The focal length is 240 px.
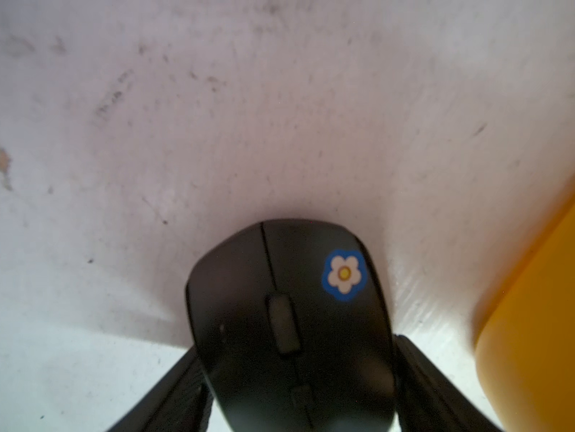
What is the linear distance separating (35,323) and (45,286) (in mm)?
18

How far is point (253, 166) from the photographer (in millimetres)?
68

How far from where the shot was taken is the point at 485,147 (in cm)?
6.7

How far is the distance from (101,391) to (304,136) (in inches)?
5.16

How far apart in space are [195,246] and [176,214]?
12mm

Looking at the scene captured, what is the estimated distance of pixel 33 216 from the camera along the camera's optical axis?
73mm

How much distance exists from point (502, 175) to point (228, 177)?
8.3cm

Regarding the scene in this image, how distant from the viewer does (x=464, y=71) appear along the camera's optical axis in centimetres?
5.8

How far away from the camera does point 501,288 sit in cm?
9.1

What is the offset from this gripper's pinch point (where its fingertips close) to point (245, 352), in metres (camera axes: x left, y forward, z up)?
(0.018, -0.023, 0.011)

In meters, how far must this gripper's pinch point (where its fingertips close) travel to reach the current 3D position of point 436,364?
0.068

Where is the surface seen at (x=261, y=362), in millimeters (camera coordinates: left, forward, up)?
(8, 73, -41)

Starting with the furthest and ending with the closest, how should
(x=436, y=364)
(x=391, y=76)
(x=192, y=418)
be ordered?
(x=436, y=364)
(x=192, y=418)
(x=391, y=76)

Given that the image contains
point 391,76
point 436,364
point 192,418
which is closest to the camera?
point 391,76

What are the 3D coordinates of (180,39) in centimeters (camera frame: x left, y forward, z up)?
(2.4, 5.5, 3.7)

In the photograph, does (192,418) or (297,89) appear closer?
(297,89)

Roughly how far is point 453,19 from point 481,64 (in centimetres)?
1.3

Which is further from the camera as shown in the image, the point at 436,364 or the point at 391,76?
the point at 436,364

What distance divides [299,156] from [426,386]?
7.1 centimetres

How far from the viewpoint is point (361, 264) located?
0.237 ft

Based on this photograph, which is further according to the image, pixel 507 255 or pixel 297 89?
pixel 507 255

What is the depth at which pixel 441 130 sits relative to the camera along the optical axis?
0.065 m

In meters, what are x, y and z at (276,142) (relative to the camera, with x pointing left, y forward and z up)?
(0.003, 0.065, 0.019)

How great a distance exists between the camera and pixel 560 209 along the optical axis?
2.95 inches

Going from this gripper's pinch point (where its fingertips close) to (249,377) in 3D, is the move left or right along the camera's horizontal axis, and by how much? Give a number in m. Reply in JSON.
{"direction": "left", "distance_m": 0.017}

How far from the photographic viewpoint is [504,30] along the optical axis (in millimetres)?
55
